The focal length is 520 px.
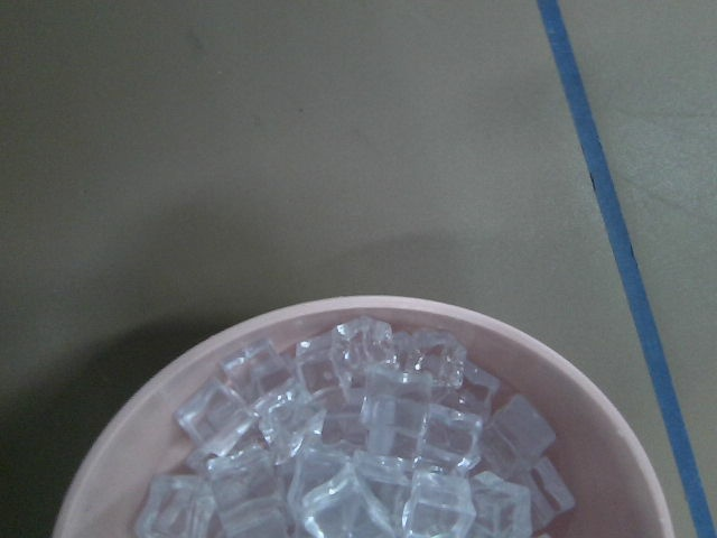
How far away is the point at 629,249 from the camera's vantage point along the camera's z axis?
26.5 centimetres

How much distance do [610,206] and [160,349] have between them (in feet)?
0.775

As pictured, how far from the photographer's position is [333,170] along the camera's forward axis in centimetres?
25.7

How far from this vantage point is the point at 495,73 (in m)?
0.259

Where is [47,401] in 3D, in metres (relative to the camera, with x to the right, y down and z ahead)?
(-0.152, 0.066, 0.252)

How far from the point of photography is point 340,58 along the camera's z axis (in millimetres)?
255

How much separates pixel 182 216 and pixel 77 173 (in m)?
0.054

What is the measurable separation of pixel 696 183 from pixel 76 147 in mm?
311

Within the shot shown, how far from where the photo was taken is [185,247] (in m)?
0.254

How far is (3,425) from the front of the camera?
0.251 metres

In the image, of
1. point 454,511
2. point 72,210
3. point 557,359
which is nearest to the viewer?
point 557,359

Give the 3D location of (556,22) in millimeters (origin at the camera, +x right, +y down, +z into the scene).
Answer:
(99, -123, 260)

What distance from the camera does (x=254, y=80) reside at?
0.253 m

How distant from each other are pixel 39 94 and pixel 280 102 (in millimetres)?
115

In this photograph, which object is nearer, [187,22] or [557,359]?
[557,359]

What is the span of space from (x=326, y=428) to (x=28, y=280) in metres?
0.165

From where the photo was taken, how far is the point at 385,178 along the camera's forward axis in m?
0.258

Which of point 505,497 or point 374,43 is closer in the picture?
point 505,497

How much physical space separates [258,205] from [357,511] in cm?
14.5

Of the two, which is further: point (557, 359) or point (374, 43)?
point (374, 43)

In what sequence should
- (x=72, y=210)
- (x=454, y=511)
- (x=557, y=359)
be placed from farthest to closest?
(x=72, y=210)
(x=454, y=511)
(x=557, y=359)

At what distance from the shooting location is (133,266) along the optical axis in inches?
9.95

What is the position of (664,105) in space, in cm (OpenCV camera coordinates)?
(15.6, -8.2, 26.4)
